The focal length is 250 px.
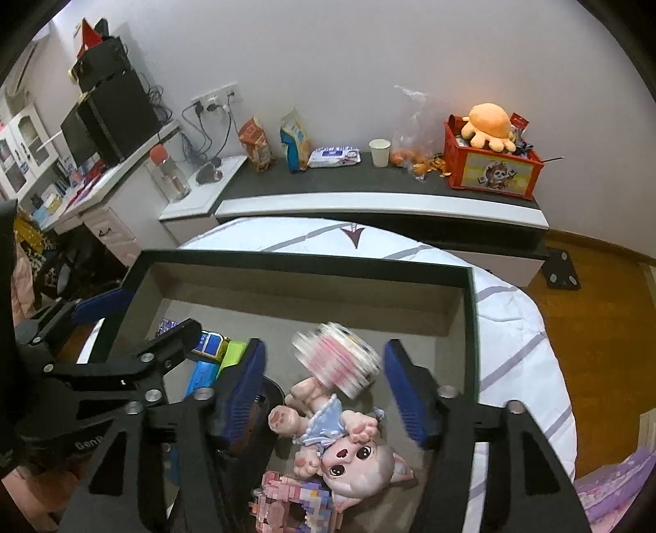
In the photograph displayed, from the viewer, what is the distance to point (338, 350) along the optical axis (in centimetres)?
14.0

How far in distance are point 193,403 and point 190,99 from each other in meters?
1.206

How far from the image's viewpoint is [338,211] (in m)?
0.731

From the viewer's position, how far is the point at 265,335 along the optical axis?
0.189m

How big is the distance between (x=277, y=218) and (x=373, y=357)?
19.1 cm

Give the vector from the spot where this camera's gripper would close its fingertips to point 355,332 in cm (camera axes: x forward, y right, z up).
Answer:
(4.7, 2.2, 0.0)

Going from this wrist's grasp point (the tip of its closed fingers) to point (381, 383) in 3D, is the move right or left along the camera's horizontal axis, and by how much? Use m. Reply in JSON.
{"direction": "right", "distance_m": 0.037}

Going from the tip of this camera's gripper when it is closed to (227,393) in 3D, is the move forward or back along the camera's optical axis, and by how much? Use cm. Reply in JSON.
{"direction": "back", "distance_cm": 5.7}

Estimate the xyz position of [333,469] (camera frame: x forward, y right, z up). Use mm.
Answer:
(99, 5, -92)

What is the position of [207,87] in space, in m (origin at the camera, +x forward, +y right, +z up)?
(0.724, -0.472, 0.790)

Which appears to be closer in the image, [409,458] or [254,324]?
[409,458]

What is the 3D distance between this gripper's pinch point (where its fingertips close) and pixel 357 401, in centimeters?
5.1

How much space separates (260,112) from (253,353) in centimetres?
102.6

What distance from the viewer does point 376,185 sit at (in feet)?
2.503

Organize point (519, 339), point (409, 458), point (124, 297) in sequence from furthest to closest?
point (124, 297) → point (519, 339) → point (409, 458)

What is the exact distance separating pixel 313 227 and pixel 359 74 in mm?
762

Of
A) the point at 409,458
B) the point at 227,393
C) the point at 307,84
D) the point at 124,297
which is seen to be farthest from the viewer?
the point at 307,84

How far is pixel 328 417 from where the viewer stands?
112 millimetres

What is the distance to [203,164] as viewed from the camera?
1.038m

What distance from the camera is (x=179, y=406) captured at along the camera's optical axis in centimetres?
6.8

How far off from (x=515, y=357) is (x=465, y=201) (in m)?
0.678

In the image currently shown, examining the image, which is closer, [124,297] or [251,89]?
[124,297]

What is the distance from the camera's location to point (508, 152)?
54.4cm

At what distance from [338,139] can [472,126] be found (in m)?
0.506

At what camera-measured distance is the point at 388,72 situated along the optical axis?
0.608 meters

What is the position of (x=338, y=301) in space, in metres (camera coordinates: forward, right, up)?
(0.183, 0.011, -0.015)
